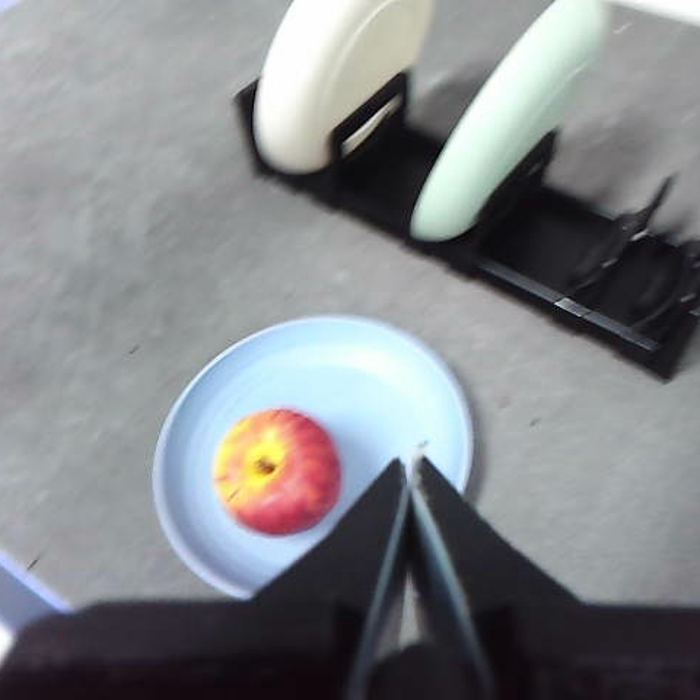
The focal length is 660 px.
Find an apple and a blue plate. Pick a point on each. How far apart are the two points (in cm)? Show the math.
Apple: pixel (276, 463), depth ≈ 36.4 cm
Blue plate: pixel (366, 379), depth ≈ 47.2 cm
Difference in the image plane ≈ 5.9 cm
Depth difference = 47.2 - 36.4 = 10.8 cm
Straight-line distance = √(difference in the image plane² + depth difference²) = √(5.9² + 10.8²) = 12.3 cm
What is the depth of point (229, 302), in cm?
51.4
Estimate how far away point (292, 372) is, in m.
0.473
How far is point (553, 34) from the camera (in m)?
0.364
